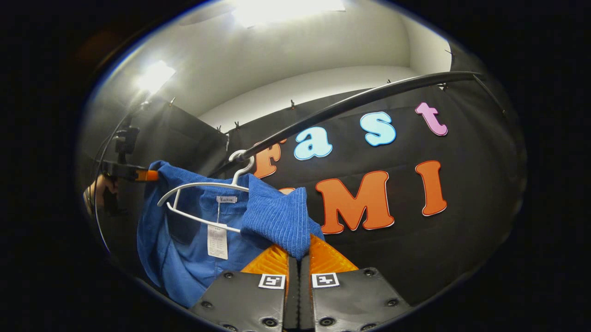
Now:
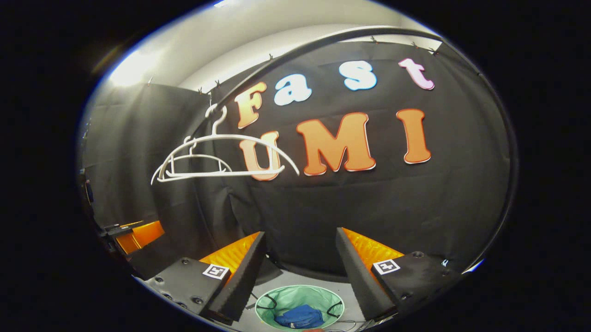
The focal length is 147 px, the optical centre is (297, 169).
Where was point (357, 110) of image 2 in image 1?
[378, 168]
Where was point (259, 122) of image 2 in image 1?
[277, 176]
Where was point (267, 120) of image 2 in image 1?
[285, 174]
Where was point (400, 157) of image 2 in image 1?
[418, 211]
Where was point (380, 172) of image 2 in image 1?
[398, 227]
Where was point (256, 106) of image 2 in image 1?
[275, 158]
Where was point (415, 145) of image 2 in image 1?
[432, 197]
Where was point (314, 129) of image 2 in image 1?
[334, 189]
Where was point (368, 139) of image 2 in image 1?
[388, 197]
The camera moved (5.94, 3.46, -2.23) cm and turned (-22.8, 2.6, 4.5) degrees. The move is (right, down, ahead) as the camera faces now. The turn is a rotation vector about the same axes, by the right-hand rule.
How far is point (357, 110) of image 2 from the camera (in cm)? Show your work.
Same point in image 1: (378, 168)
Lens distortion: too large to triangulate
Depth by eye: about 62.5 cm
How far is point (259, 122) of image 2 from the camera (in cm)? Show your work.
Same point in image 1: (277, 176)
Lens distortion: too large to triangulate
Depth by eye: about 87.0 cm
